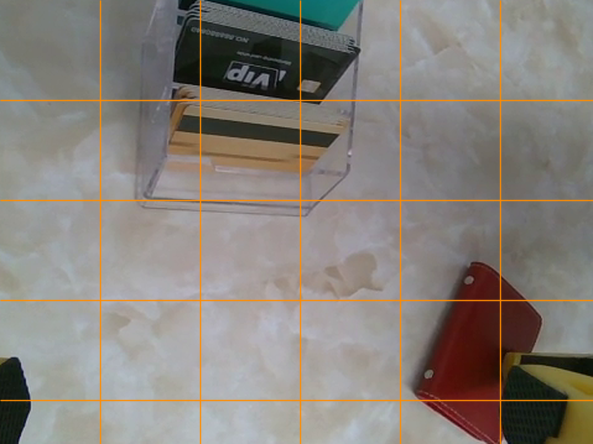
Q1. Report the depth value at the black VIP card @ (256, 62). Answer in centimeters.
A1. ~23.6 cm

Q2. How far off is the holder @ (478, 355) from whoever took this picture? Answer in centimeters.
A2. ~34.2 cm

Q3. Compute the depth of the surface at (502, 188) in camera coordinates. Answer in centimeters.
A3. ~39.4 cm

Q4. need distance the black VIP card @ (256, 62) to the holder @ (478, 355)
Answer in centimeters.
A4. ~24.5 cm

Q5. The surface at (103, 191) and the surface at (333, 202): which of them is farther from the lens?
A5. the surface at (333, 202)

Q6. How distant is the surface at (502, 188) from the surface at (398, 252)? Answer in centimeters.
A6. ~11.9 cm

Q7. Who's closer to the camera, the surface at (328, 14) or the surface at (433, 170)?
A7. the surface at (328, 14)

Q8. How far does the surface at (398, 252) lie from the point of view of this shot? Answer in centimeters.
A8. ~33.7 cm

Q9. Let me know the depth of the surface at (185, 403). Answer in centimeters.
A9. ~25.7 cm

